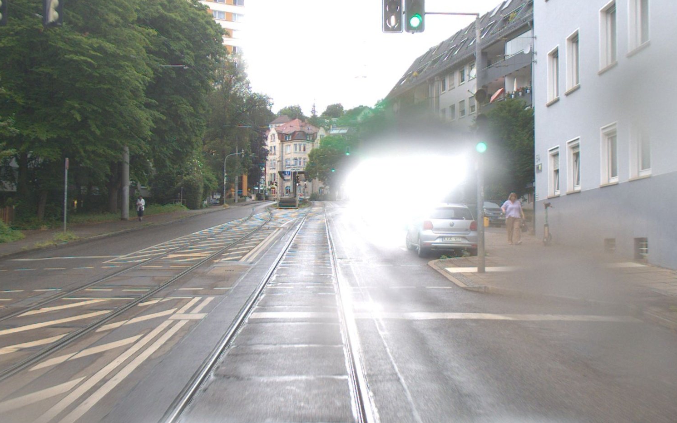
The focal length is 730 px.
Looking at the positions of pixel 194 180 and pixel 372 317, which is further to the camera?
pixel 194 180

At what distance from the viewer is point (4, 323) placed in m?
10.4

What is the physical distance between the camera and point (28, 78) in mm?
34581

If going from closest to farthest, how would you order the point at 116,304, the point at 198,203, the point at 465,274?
the point at 116,304, the point at 465,274, the point at 198,203

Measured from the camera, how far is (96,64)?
3249 centimetres

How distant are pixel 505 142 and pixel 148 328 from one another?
37172mm

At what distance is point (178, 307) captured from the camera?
463 inches

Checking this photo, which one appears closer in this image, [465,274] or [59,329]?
[59,329]

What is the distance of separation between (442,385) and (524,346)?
2.12m

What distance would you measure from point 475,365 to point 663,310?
4642 millimetres

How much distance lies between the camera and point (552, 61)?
23949 mm

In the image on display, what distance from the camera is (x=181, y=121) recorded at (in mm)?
46679

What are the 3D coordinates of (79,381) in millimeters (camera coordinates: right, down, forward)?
(-2402, 1508, 6806)

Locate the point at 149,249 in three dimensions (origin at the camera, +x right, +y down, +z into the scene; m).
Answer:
(-6.54, 1.26, 25.36)

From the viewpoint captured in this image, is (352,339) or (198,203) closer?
(352,339)

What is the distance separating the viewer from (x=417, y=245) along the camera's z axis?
21437mm

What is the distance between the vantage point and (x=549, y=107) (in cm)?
2370

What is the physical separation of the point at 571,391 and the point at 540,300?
6093 millimetres

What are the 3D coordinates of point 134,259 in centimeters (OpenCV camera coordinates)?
(-590, 133, 2125)

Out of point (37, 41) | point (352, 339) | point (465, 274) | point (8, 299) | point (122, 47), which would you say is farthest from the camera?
point (122, 47)

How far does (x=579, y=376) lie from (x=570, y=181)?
15805 mm

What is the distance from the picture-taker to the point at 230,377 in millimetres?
7024

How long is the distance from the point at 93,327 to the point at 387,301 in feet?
15.5
